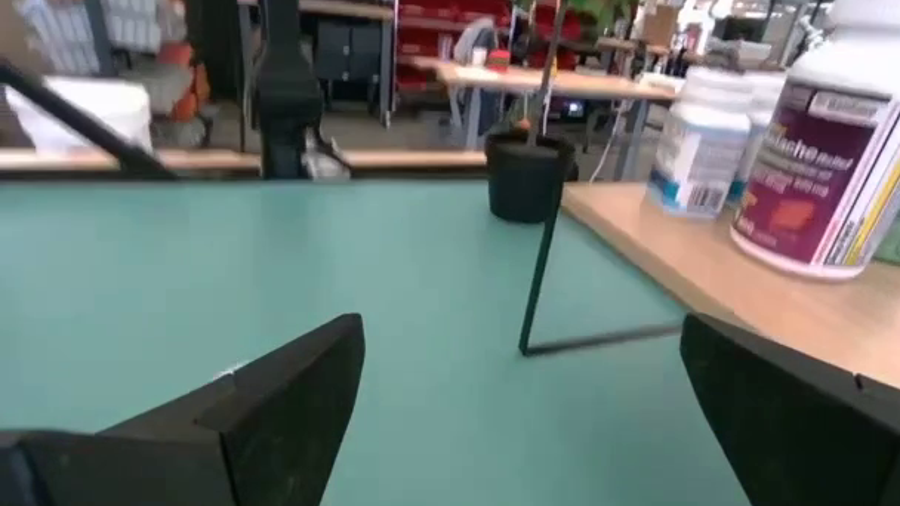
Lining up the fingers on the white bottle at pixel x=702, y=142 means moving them 4.6in right and 0.7in up.
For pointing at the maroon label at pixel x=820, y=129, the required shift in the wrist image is up.
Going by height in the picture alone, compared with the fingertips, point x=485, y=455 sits lower.
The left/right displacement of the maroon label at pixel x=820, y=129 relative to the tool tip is 5.8in right.
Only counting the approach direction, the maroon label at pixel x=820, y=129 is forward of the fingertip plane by 5.0in.
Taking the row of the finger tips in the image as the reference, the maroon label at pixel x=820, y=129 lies above it.
